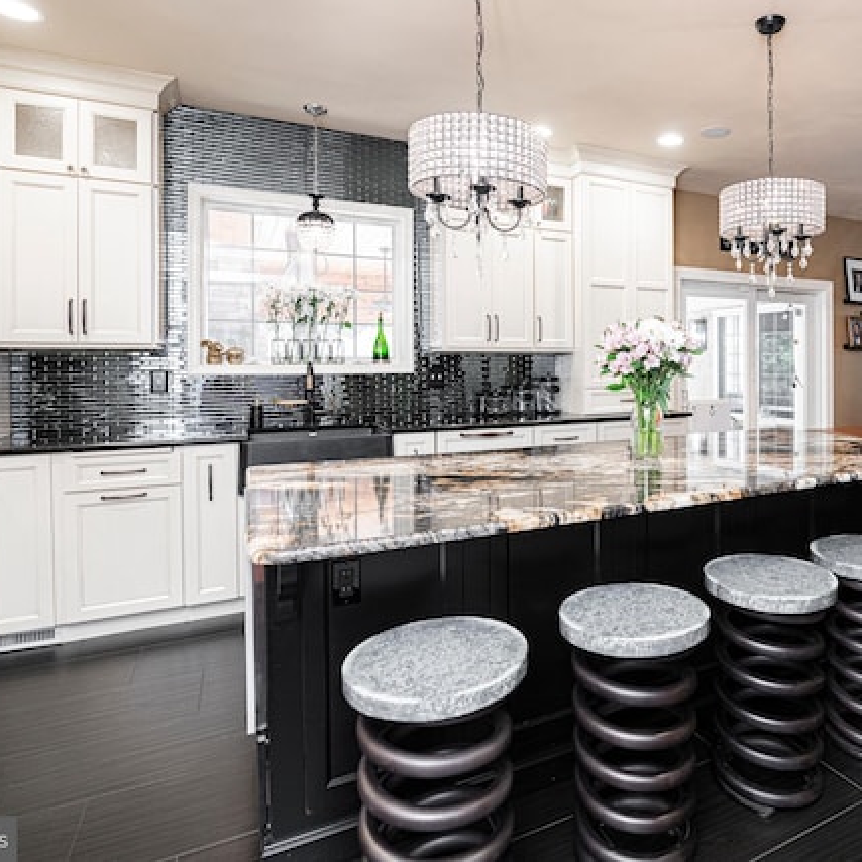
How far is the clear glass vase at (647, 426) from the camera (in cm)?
253.1
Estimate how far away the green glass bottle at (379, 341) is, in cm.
423.6
